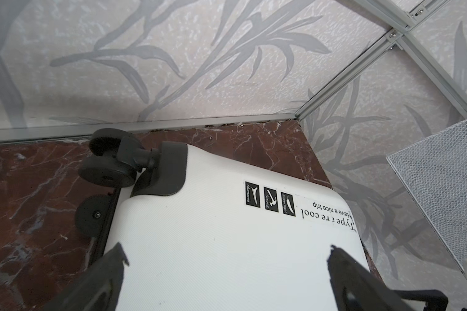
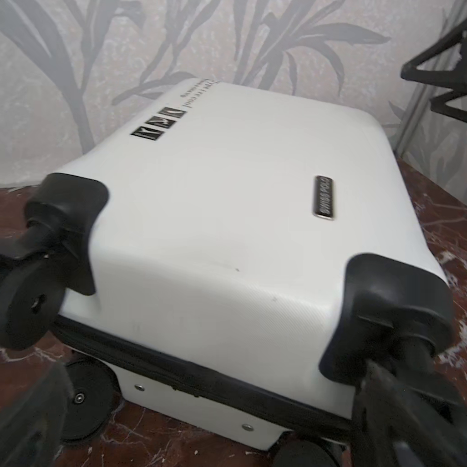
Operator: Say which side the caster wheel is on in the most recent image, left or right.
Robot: right
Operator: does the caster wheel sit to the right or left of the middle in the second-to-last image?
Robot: left
